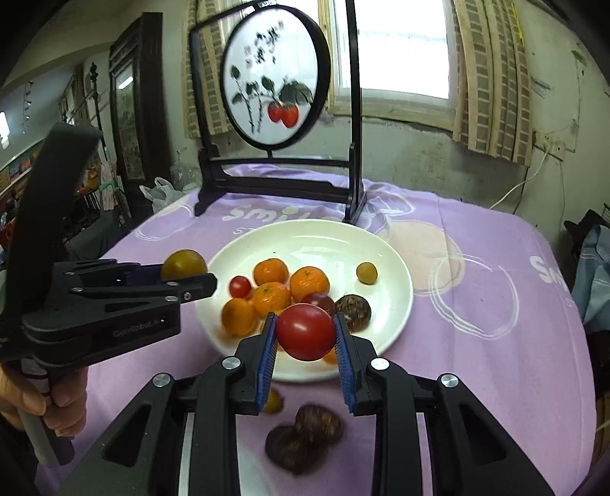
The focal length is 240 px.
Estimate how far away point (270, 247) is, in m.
0.355
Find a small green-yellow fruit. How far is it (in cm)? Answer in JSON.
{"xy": [366, 273], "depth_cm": 28.0}
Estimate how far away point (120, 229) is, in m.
1.456
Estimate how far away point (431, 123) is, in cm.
71.4
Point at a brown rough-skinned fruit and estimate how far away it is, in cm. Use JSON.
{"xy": [352, 313], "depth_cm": 23.2}
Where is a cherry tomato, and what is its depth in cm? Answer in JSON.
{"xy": [240, 286], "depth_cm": 26.7}
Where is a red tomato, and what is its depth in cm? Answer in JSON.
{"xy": [306, 330], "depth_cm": 10.5}
